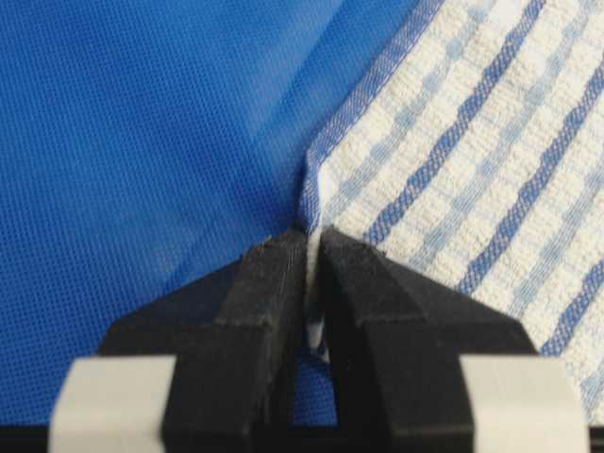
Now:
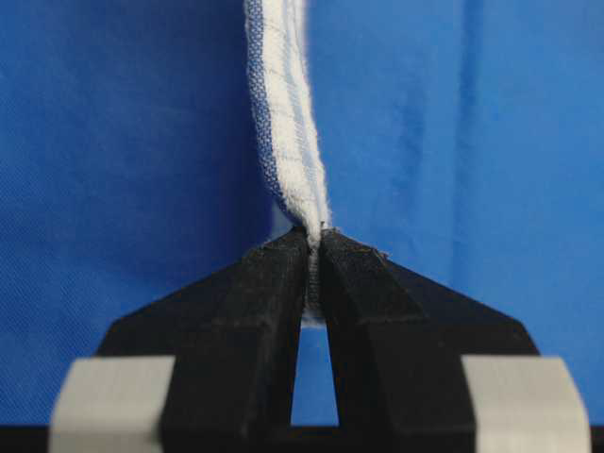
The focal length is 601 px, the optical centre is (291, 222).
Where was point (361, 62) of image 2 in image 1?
out of view
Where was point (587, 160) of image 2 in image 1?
out of view
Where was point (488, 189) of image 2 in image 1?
out of view
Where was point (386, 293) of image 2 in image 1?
on the gripper
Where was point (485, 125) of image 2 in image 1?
out of view
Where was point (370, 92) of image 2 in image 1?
out of view
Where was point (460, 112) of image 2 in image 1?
out of view
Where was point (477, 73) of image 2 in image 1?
out of view
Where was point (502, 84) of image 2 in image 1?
out of view
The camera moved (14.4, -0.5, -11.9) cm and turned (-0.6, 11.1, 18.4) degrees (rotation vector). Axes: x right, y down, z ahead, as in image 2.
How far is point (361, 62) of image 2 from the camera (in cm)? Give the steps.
Match in image 1: out of view, so can't triangulate
Depth by eye: about 33.5 cm
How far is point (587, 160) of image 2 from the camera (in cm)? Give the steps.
Match in image 1: out of view, so can't triangulate
Depth by eye: about 34.4 cm
